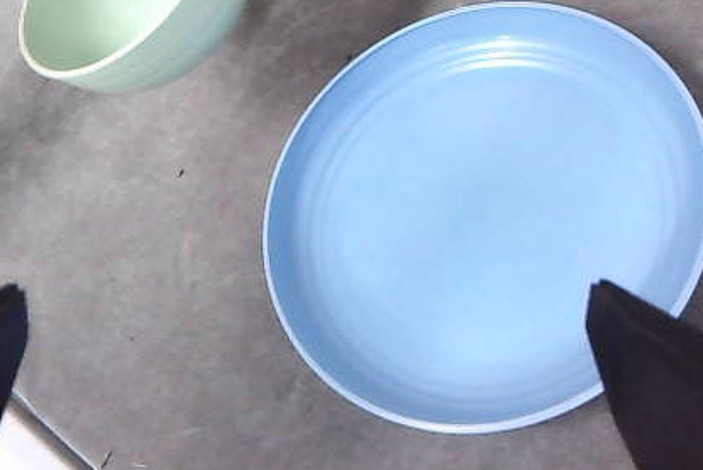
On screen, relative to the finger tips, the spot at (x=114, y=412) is lower.
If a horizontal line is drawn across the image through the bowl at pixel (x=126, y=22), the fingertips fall below it.
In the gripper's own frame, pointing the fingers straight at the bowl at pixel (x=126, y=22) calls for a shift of 10.2 centimetres to the left and 3.1 centimetres down.
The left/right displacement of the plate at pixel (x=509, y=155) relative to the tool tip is 9.4 centimetres to the right.
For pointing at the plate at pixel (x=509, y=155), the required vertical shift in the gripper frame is down.
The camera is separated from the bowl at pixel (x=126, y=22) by 42.9 centimetres.
